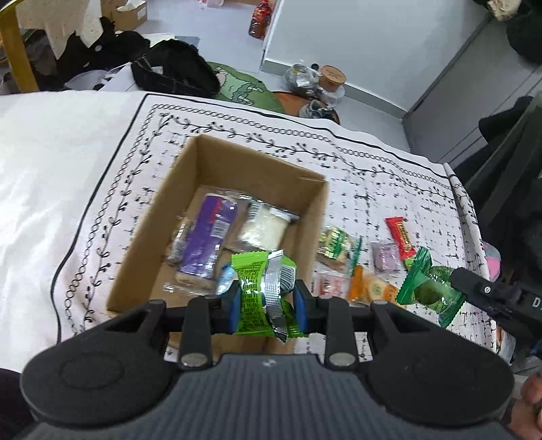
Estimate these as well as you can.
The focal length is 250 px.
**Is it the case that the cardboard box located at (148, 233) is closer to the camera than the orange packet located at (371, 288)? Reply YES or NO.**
YES

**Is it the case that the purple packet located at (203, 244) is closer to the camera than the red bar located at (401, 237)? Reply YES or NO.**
YES

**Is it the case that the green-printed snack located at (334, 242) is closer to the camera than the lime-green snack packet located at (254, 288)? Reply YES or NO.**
NO

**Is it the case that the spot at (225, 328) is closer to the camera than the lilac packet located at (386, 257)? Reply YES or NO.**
YES

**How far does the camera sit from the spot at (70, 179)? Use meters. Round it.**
approximately 0.29 meters

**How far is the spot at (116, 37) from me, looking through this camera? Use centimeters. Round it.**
approximately 85 centimeters

